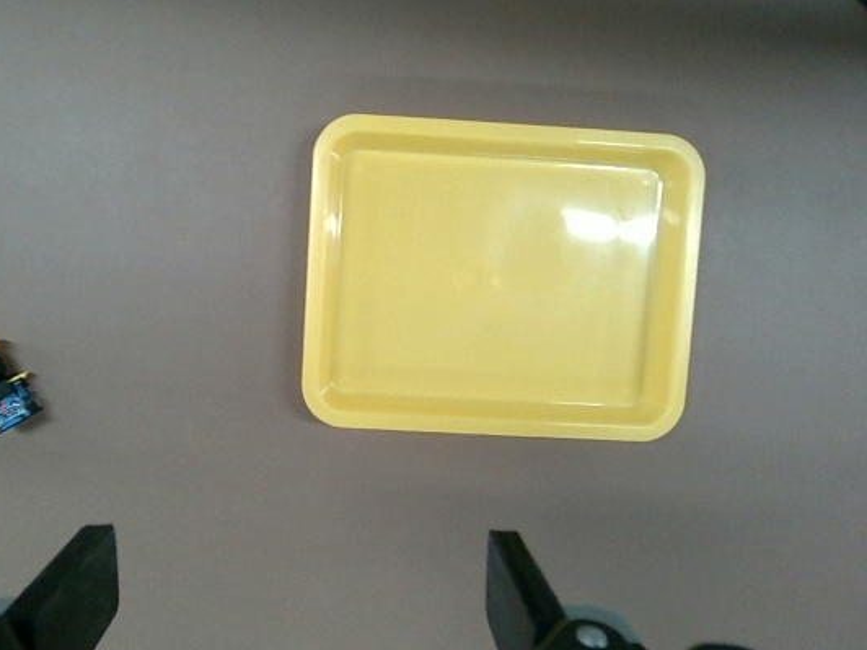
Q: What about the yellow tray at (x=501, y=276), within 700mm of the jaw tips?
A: yes
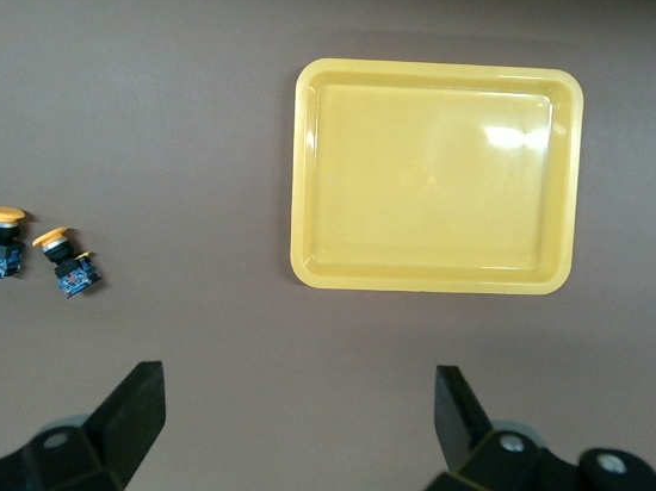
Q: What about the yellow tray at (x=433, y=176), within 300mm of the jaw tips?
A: no
